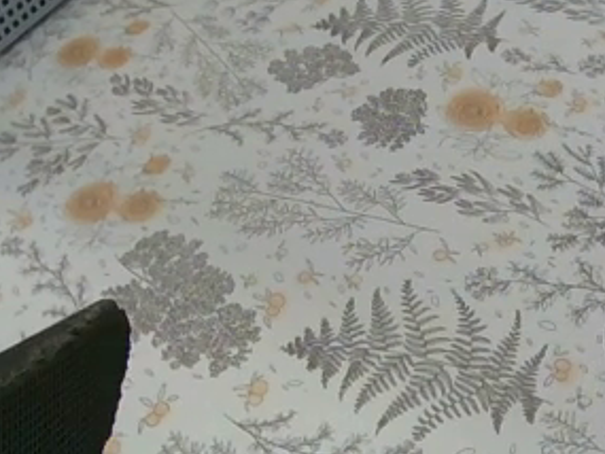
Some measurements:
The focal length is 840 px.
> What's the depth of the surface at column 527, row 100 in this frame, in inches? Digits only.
23.1
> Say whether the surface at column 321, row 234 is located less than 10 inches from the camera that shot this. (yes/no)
no
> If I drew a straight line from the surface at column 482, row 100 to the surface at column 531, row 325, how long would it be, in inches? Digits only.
7.4
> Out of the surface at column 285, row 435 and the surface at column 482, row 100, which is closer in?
surface at column 285, row 435
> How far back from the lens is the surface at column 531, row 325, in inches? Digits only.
19.0
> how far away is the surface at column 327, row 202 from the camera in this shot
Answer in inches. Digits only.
22.7
